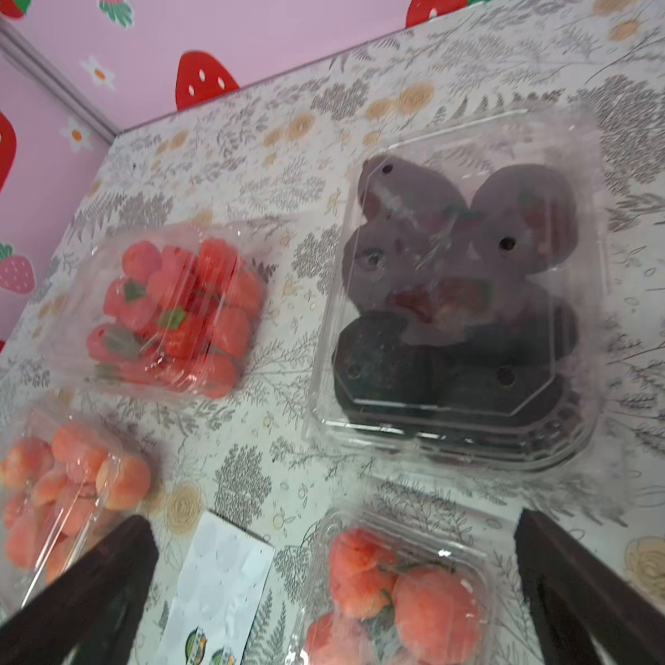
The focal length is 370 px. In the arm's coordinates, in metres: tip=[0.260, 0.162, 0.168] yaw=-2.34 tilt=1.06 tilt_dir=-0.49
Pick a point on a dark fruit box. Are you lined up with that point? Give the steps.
Dark fruit box: pixel (458, 300)
Going straight down, the gripper lands at: (454, 550)
Offset right in the image ≈ 0.034 m
Offset up in the image ≈ 0.106 m
Image right, in the arm's axes = (cos(yaw), sin(yaw)) = (cos(-2.34), sin(-2.34)) = (-0.696, -0.718)
Image up, in the arm's axes = (-sin(yaw), cos(yaw)) = (0.718, -0.696)
Move = offset right × image right + offset up × image up = 0.034 × (-0.696, -0.718) + 0.106 × (0.718, -0.696) = (0.052, -0.098) m
Goal = tip + move = (0.260, 0.162) + (0.052, -0.098) = (0.312, 0.064) m
Distance to move = √(0.052² + (-0.098)²) = 0.111 m
Lined up (within 0.02 m)? 0.111 ≥ 0.02, so no
